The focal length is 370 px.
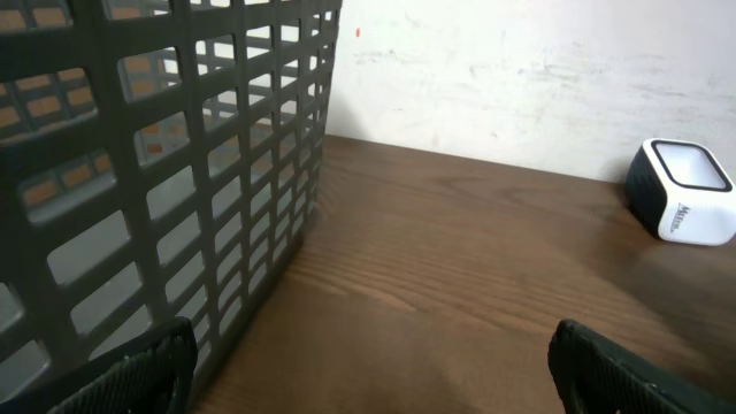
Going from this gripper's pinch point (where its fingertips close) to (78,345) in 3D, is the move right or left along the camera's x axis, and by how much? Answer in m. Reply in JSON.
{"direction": "left", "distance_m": 0.092}

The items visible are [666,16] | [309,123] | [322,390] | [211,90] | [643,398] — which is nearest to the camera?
[643,398]

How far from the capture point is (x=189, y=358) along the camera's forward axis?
0.095 metres

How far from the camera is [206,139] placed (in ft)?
0.510

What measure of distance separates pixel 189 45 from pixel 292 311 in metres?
0.226

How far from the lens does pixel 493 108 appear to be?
55.1 cm

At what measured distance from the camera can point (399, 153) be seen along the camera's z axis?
1.927ft

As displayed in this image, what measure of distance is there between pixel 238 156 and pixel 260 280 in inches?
4.60

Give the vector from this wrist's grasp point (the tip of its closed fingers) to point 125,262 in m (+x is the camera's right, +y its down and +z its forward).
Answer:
(-0.084, -0.015, 0.033)

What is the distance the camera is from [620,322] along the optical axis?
12.77 inches

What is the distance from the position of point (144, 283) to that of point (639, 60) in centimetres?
59.4

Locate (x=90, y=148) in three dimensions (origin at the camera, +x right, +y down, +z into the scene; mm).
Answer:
(-78, -16, 103)

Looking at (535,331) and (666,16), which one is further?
(666,16)

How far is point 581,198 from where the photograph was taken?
0.507 meters

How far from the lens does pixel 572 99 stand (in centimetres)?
52.0

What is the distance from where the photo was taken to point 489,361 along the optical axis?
282mm

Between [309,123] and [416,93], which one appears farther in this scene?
[416,93]

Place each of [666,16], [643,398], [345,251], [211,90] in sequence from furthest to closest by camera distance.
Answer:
[666,16]
[345,251]
[211,90]
[643,398]

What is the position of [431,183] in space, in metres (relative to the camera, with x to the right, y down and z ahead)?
(0.084, -0.033, 0.513)

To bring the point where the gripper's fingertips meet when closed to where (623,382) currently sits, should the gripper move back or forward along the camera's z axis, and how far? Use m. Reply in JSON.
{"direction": "back", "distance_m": 0.026}

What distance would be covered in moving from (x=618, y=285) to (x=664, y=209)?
130 millimetres

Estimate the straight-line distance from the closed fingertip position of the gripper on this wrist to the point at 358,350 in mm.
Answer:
200

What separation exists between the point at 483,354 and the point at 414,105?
0.397 meters

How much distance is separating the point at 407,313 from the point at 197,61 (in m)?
0.247

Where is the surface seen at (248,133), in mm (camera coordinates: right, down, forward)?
(-61, -37, 188)

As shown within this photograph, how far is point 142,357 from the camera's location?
76 mm

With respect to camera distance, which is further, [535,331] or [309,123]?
[535,331]
